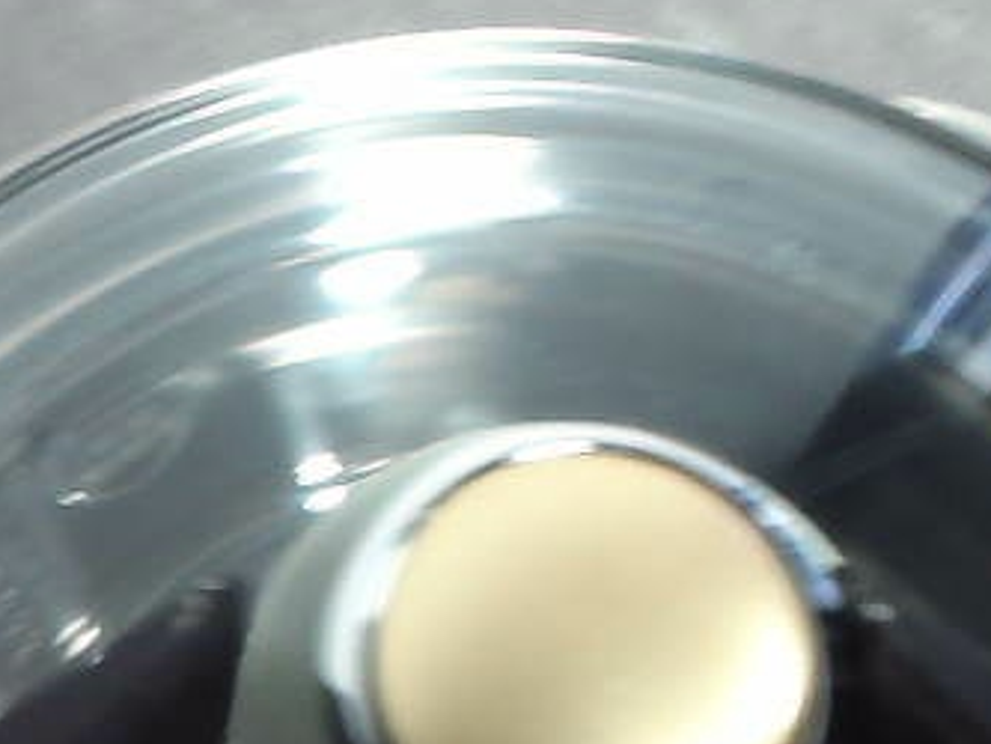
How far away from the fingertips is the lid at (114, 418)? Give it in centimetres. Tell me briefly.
Looks like 10.0 centimetres.
